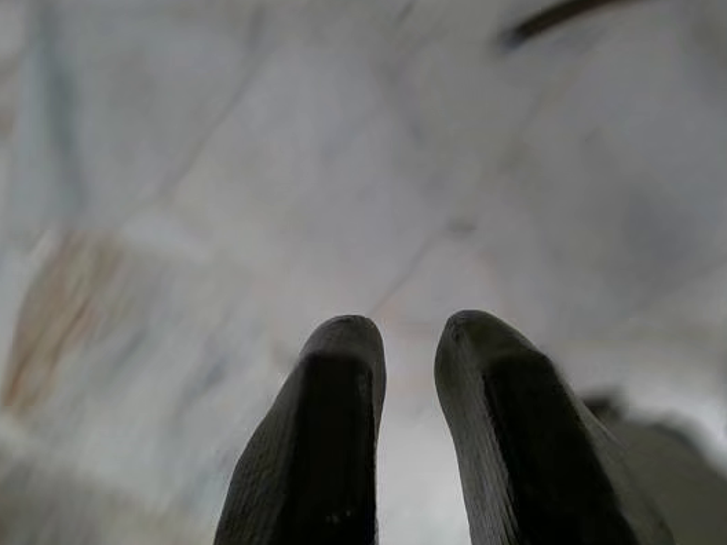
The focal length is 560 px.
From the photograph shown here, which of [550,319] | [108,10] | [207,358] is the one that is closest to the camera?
[550,319]

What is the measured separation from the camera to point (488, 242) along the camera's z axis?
25.66 inches

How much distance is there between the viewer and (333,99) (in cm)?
77.2

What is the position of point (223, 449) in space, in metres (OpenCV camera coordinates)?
(-0.189, 0.240, 0.746)

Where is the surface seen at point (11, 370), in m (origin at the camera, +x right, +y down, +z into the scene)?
(-0.546, 0.153, 0.860)

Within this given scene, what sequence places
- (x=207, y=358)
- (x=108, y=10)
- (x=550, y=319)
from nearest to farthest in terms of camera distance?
(x=550, y=319), (x=207, y=358), (x=108, y=10)

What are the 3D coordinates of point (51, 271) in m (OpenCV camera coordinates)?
(-0.479, -0.001, 0.857)

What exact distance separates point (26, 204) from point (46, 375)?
0.269 m

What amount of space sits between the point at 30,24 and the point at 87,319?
47.7 centimetres

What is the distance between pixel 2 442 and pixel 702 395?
0.980 metres

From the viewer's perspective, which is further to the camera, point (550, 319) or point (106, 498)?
point (106, 498)

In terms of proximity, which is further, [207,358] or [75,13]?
[75,13]

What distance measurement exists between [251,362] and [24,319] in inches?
15.81

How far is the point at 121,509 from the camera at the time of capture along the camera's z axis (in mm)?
811

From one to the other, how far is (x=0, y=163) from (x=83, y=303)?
274mm

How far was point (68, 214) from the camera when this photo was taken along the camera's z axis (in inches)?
33.96

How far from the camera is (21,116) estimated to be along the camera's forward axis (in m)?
0.888

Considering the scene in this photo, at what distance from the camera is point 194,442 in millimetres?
764

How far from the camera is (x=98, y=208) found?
33.56 inches

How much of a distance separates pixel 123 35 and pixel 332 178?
1.385ft

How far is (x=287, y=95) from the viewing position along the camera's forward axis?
805mm

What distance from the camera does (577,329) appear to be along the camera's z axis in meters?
0.626

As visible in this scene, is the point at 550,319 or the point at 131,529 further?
the point at 131,529
